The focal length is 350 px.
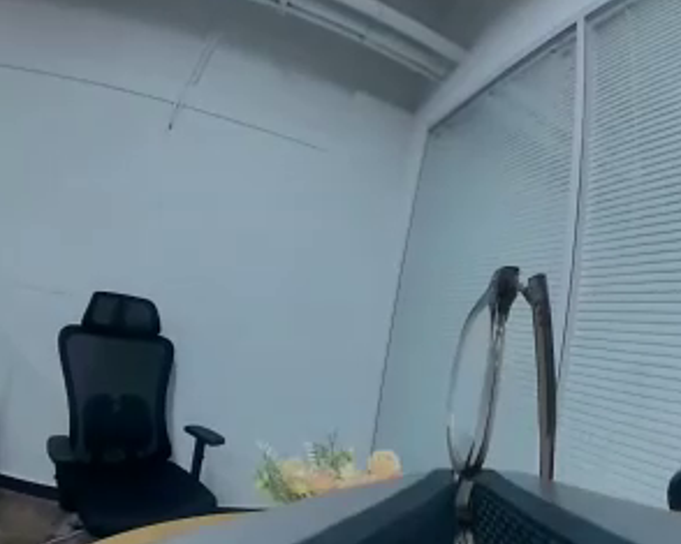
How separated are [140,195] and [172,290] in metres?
0.508

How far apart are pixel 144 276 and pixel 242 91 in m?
1.119

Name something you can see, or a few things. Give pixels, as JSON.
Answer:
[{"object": "black office chair", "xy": [126, 403]}]

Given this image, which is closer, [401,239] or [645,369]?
[645,369]

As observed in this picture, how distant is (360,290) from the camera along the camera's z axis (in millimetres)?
1979

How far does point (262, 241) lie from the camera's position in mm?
1924

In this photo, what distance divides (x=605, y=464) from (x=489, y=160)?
1160mm

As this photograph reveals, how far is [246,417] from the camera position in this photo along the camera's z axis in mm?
1805

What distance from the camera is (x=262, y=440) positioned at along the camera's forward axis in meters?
1.803

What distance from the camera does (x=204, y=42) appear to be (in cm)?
194.7

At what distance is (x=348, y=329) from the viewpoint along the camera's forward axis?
1.937 m

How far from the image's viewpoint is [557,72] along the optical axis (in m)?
0.999

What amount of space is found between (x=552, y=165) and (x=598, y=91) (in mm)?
281

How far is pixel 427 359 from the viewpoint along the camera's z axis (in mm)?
1381

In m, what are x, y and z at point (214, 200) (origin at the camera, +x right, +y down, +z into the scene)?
(-0.665, -0.372, 1.887)

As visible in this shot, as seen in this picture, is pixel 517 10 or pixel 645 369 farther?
pixel 517 10

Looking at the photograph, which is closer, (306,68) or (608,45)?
(608,45)

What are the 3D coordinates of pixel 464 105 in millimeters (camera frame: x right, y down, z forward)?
(575, -857, 1603)
